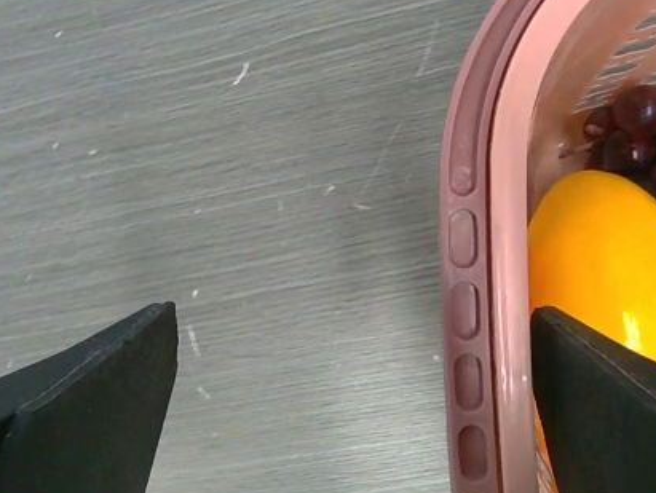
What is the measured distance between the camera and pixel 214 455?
32.4cm

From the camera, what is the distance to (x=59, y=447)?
9.4cm

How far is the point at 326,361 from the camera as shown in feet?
1.02

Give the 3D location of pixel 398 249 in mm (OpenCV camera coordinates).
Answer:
(34, 1, 301)

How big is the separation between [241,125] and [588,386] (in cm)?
24.0

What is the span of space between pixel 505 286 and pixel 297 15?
225 mm

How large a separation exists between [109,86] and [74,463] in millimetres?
265

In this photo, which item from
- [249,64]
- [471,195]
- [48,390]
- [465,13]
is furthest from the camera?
[249,64]

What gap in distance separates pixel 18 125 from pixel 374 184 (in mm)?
192

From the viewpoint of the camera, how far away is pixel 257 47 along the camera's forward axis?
12.20 inches

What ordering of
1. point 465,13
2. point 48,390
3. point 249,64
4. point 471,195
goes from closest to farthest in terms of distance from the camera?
point 48,390 → point 471,195 → point 465,13 → point 249,64

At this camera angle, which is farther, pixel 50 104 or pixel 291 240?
pixel 50 104

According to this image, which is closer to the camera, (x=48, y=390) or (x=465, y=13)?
(x=48, y=390)

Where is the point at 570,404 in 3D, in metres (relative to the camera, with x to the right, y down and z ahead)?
(0.046, 0.030, 0.117)

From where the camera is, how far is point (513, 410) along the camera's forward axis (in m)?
0.12

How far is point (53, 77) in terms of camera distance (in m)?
0.33

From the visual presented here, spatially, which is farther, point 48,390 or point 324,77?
point 324,77

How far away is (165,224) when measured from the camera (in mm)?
323

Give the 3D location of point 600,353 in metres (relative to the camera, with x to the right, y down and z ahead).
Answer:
(0.048, 0.019, 0.107)

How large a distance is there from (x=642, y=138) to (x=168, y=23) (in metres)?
0.23

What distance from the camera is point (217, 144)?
31.6 centimetres

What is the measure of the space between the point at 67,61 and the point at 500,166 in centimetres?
27.8

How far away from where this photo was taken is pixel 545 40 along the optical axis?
125mm
